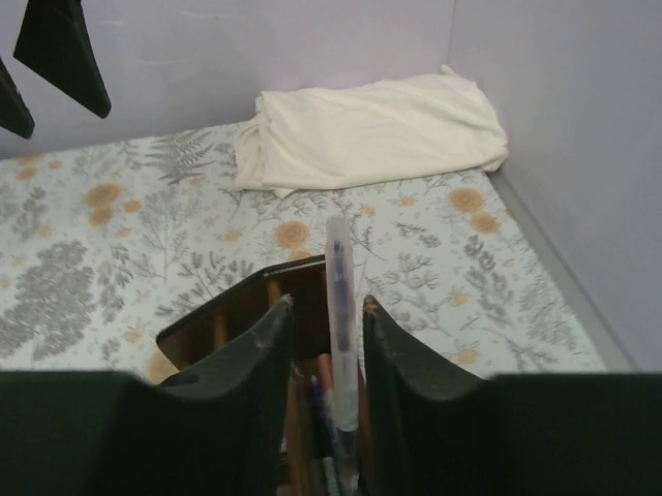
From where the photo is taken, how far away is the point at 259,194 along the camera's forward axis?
0.496m

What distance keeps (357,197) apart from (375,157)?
2.43 inches

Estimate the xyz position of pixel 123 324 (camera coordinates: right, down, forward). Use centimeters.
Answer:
(-20.0, 7.0, 38.9)

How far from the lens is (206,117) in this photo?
0.629 meters

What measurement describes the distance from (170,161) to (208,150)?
54 millimetres

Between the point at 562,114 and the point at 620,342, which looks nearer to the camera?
the point at 620,342

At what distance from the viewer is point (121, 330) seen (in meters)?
0.386

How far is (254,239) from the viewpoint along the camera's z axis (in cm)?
44.9

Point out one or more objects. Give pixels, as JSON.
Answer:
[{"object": "clear pen", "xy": [342, 351]}]

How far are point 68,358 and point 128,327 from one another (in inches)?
2.23

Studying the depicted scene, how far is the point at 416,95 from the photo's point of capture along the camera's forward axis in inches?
21.54

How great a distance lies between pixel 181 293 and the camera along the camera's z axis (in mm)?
409

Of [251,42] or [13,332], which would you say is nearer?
[13,332]

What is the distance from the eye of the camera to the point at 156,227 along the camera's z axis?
0.472 meters

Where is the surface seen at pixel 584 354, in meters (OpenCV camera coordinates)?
(0.213, 0.086, 0.337)

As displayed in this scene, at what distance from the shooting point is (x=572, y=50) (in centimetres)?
36.8

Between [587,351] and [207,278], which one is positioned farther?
[207,278]

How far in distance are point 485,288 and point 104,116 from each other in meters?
0.363
